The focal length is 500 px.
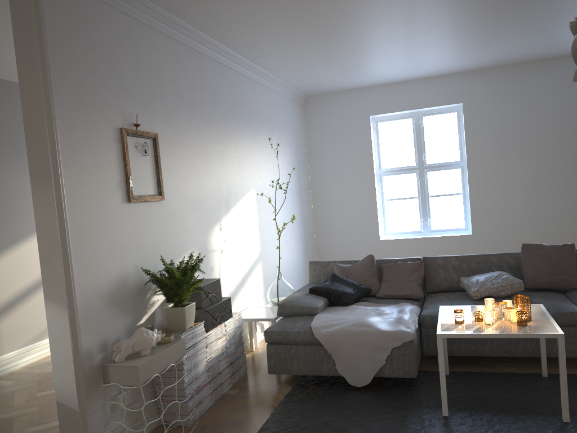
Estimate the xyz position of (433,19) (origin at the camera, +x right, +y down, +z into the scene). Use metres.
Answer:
(1.23, -1.75, 4.27)

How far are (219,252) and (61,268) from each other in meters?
1.80

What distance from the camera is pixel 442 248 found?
6684mm

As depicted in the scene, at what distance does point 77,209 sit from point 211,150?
1.73m

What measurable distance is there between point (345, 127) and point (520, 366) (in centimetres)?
416

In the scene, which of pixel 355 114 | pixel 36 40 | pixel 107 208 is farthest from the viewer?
pixel 355 114

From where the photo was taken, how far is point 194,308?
10.9 ft

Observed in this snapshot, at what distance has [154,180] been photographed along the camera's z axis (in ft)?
11.3

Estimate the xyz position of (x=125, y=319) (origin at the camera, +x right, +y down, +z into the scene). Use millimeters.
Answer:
(-992, 583, 3048)

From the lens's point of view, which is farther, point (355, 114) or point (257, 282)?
point (355, 114)

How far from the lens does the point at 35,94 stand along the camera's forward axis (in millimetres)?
2565

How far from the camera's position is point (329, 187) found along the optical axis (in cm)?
710

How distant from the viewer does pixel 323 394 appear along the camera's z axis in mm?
3464

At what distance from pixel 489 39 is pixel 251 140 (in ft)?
8.54

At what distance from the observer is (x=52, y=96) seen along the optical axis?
2.59 m

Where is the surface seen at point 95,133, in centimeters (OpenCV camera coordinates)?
(-112, -53, 290)

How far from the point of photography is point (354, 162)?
22.8ft

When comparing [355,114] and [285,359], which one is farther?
[355,114]

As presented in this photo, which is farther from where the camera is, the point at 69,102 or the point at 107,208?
the point at 107,208

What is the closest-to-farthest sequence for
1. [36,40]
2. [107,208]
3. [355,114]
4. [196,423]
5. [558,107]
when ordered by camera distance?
[36,40] < [107,208] < [196,423] < [558,107] < [355,114]

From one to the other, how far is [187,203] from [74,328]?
1.45 meters

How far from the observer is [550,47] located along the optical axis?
5.56 meters

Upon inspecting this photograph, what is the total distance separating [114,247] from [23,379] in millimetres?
2275
